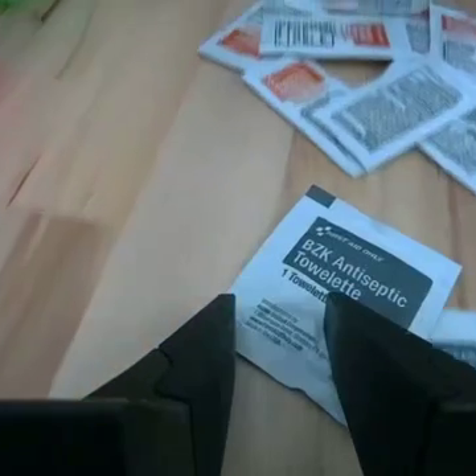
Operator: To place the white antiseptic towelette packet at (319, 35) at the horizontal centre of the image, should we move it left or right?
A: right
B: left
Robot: B
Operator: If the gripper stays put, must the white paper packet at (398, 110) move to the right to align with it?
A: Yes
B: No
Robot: B
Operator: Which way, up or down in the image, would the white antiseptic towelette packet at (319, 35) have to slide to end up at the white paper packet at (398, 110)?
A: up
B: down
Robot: B
